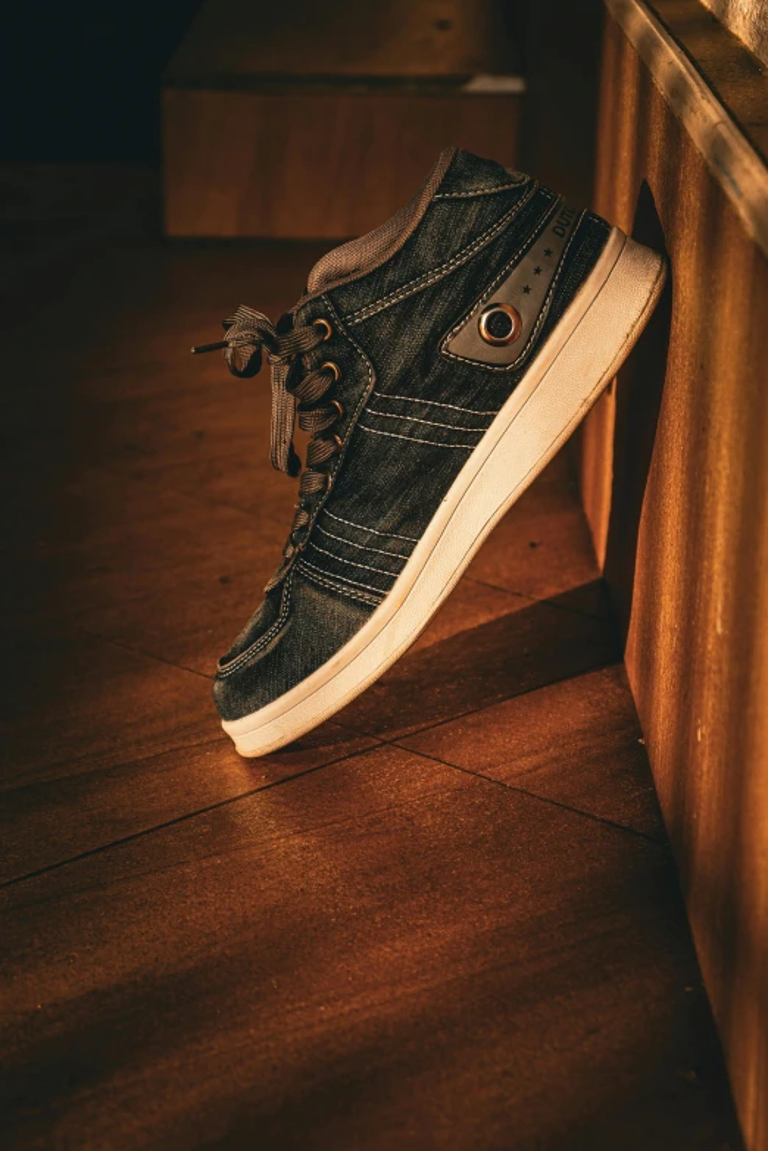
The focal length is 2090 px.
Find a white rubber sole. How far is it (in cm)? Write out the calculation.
Pixel: (483, 488)
Endpoints: (267, 753), (655, 255)
Apparent span = √((655 - 267)² + (753 - 255)²) = 631 px
Physical span ≈ 28.3 cm
Depth = focal length × physical span / apparent span = 2090 × 28.3 / 631 = 93.7 cm
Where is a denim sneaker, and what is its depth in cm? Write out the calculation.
Pixel: (420, 418)
Endpoints: (239, 748), (548, 188)
Apparent span = √((548 - 239)² + (748 - 188)²) = 640 px
Physical span ≈ 28.7 cm
Depth = focal length × physical span / apparent span = 2090 × 28.7 / 640 = 93.7 cm
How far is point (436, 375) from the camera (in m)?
0.932
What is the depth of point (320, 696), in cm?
93.8
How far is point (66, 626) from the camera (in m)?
1.086
